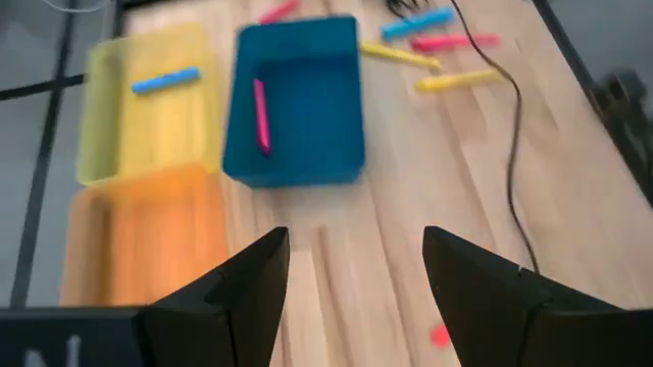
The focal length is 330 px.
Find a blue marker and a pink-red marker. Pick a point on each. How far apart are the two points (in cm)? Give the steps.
Blue marker: at (187, 74), depth ≈ 55.1 cm
Pink-red marker: at (427, 44), depth ≈ 52.8 cm
Offset across the image ≈ 39.7 cm
Depth offset = 55.1 - 52.8 = 2.3 cm
Total distance = √(offset across the image² + depth offset²) = √(39.7² + 2.3²) = 39.8 cm
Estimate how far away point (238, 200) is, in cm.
47.5
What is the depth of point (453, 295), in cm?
8.7
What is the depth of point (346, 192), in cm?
46.2
